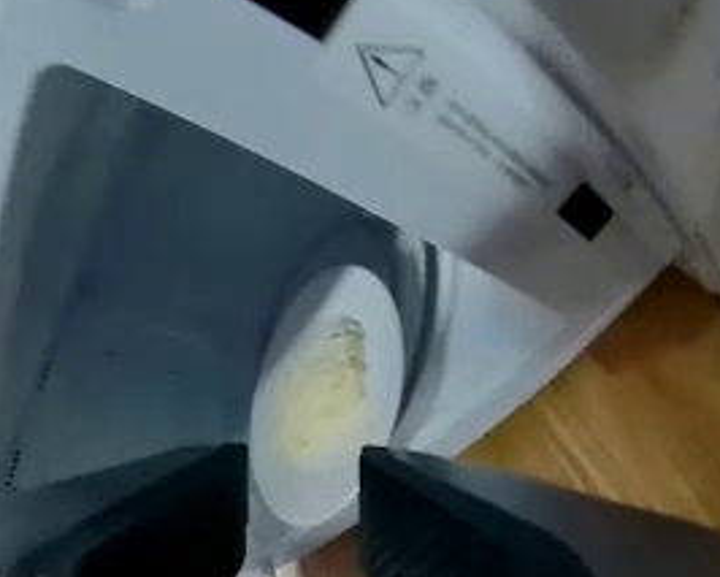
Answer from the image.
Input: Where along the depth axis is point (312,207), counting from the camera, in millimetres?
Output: Approximately 322 millimetres.
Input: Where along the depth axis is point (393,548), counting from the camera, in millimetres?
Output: Approximately 88 millimetres.
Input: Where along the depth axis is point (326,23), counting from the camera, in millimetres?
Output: Approximately 66 millimetres.
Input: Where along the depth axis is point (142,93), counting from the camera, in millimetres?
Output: Approximately 65 millimetres.
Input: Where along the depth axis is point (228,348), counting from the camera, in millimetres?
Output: Approximately 375 millimetres.
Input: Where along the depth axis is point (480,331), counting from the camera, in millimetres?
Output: Approximately 178 millimetres.
